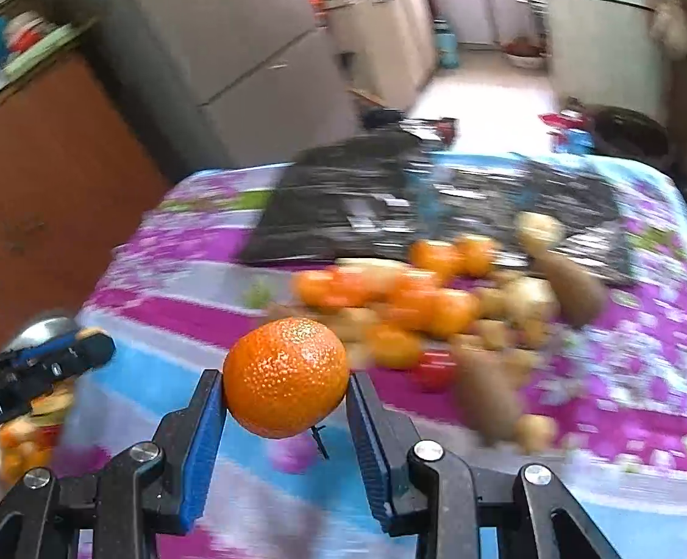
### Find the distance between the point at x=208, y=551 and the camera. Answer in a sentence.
The estimated depth of the point at x=208, y=551 from the camera is 21.7 cm.

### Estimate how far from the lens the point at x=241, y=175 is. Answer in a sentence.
The point at x=241, y=175 has a depth from the camera of 57.4 cm.

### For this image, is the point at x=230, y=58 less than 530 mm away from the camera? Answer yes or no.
No

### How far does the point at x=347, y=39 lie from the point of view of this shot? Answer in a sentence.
The point at x=347, y=39 lies at roughly 140.7 cm from the camera.

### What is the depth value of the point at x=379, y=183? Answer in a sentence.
The z-distance from the camera to the point at x=379, y=183 is 43.0 cm.

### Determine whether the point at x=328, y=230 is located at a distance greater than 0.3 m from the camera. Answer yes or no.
Yes

